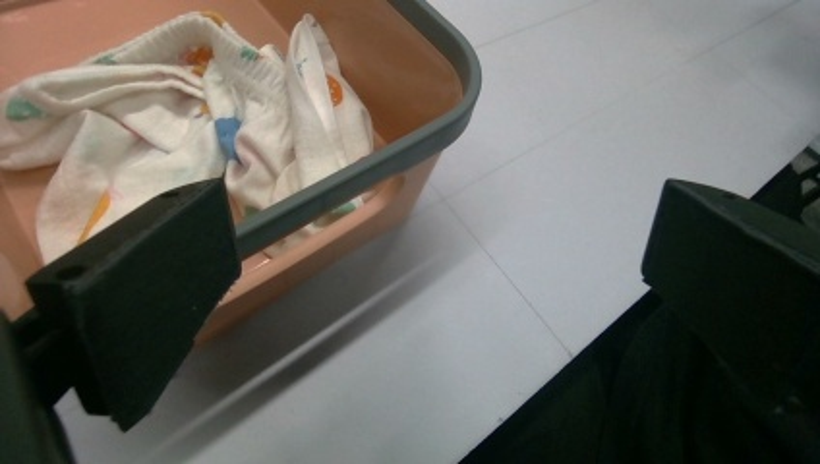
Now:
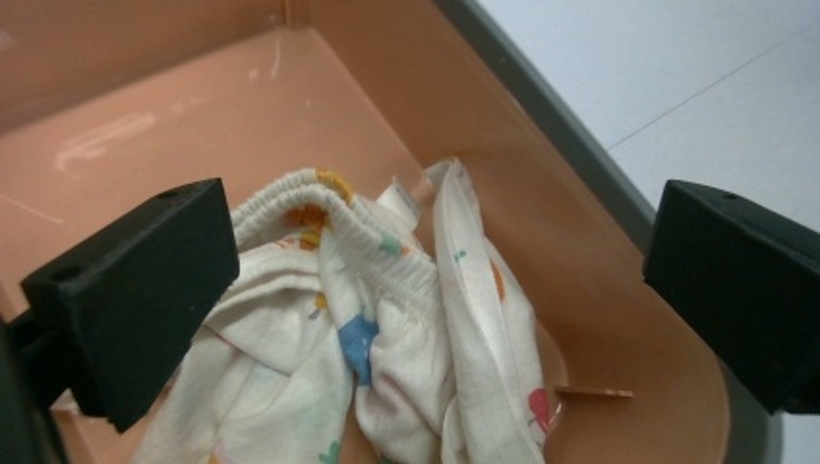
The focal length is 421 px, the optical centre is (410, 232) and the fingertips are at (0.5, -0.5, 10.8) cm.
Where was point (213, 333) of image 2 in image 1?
[115, 120]
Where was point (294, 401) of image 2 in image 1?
[176, 161]
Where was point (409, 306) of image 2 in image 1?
[267, 101]
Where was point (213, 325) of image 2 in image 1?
[116, 114]
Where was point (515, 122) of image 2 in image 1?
out of view
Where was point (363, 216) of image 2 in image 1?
[230, 34]
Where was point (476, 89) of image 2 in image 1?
out of view
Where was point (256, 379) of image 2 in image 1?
[148, 156]
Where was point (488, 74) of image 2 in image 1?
out of view
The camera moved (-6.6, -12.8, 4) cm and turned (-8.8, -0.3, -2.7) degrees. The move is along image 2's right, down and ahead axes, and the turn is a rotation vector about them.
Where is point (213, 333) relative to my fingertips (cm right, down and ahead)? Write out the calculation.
Match in image 1: (115, 120)
Lens distortion: small
With the camera's turn undone = (115, 120) rotated by (8.8, 0.3, 2.7) degrees = (109, 33)
Shift in y = 33 - 333 = -300 px
Pixels from centre = 33 - 232 = -199 px
Depth = (focal length · move down - pixels from centre · move ahead) / shift = (421 · (-12.8) - (-199) · 4) / (-300) = (-5388.8 - (-796)) / (-300) = -4592.8 / (-300) = 15.3 cm
Right of the camera = (x - centre x) · depth / focal length = (213 - 410) · 15.3 / 421 = -7.2 cm
Down from the camera = (y - centre y) · depth / focal length = (333 - 232) · 15.3 / 421 = 3.7 cm
Offset = (right, down, depth) - fingertips = (-7.2, 3.7, 15.3) - (0.5, -0.5, 10.8) = (-7.7, 4.2, 4.5) cm
Would closing now pinch that exact spot? no
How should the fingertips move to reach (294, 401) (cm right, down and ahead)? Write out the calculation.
Match in image 1: (176, 161)
Lens distortion: small
With the camera's turn undone = (176, 161) rotated by (8.8, 0.3, 2.7) degrees = (175, 81)
Shift in y = 81 - 401 = -320 px
Pixels from centre = 81 - 232 = -151 px
Depth = (focal length · move down - pixels from centre · move ahead) / shift = (421 · (-12.8) - (-151) · 4) / (-320) = (-5388.8 - (-604)) / (-320) = -4784.8 / (-320) = 15.0 cm
Right of the camera = (x - centre x) · depth / focal length = (294 - 410) · 15.0 / 421 = -4.1 cm
Down from the camera = (y - centre y) · depth / focal length = (401 - 232) · 15.0 / 421 = 6.0 cm
Offset = (right, down, depth) - fingertips = (-4.1, 6.0, 15.0) - (0.5, -0.5, 10.8) = (-4.6, 6.5, 4.2) cm
Would closing now pinch that exact spot? no
